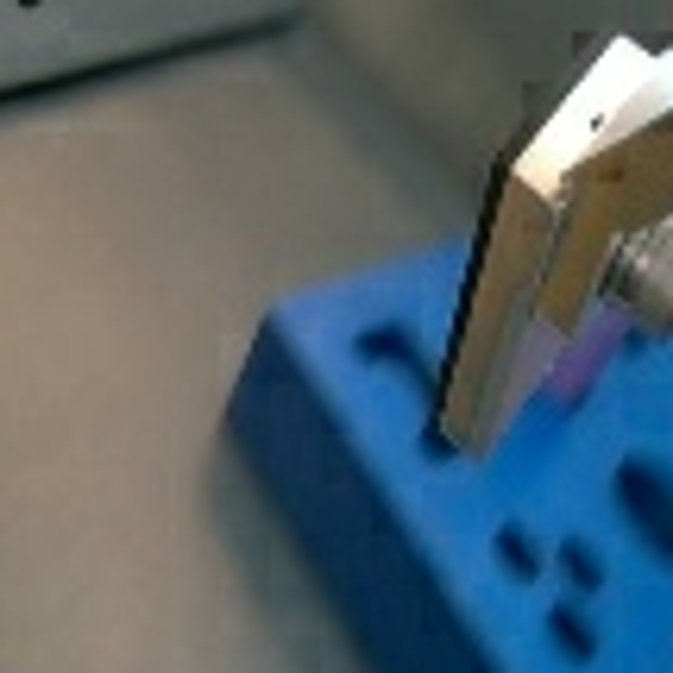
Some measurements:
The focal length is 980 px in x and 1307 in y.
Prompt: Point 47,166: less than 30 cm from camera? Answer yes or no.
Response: No

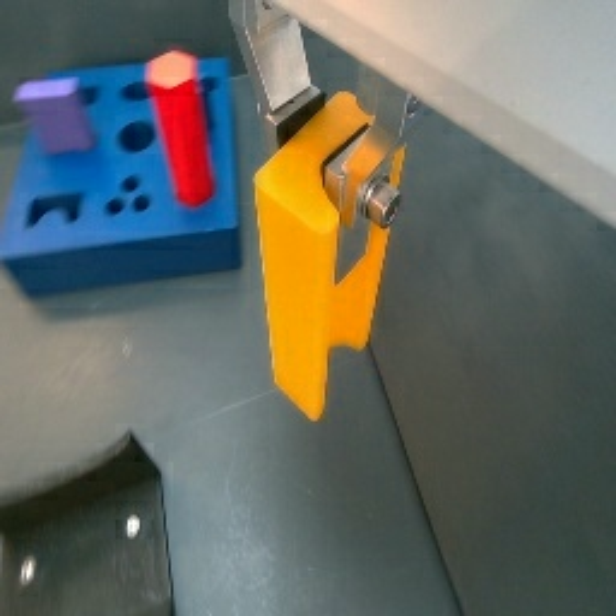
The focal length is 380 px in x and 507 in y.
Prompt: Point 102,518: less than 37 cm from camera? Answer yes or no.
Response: Yes

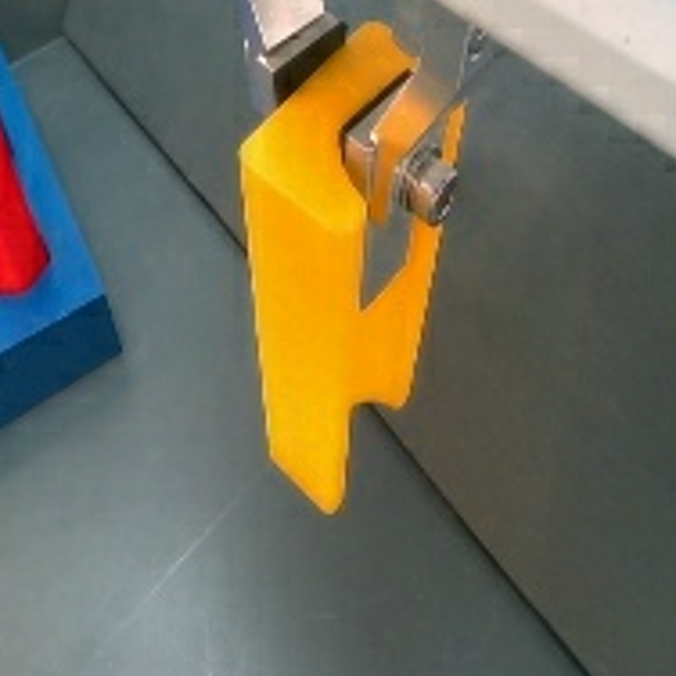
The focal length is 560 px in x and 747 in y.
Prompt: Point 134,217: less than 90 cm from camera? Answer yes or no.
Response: Yes

